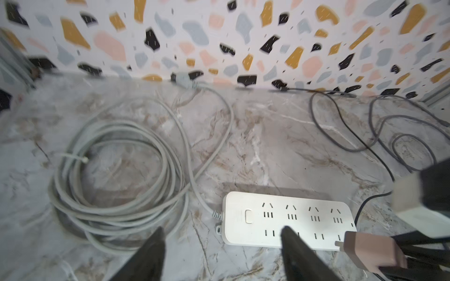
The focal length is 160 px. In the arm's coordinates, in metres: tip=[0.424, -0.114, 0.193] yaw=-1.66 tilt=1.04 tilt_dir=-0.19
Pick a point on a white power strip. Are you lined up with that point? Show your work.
White power strip: pixel (256, 215)
Where the gripper would land if lowered vertically: (203, 245)
Gap right in the picture ≈ 0.084 m
Gap up in the picture ≈ 0.040 m
Picture right, in the arm's axes = (cos(yaw), sin(yaw)) = (cos(-1.66), sin(-1.66)) = (-0.089, -0.996)
Picture up, in the arm's axes = (-sin(yaw), cos(yaw)) = (0.996, -0.089)
Move = gap right * picture right + gap up * picture up = 0.084 * (-0.089, -0.996) + 0.040 * (0.996, -0.089) = (0.032, -0.087) m
New position = tip + move = (0.424, -0.114) + (0.032, -0.087) = (0.456, -0.201) m
Length of the move = sqrt(0.032^2 + (-0.087)^2) = 0.093 m
Lined up (within 0.02 m)? 0.093 >= 0.02, so no
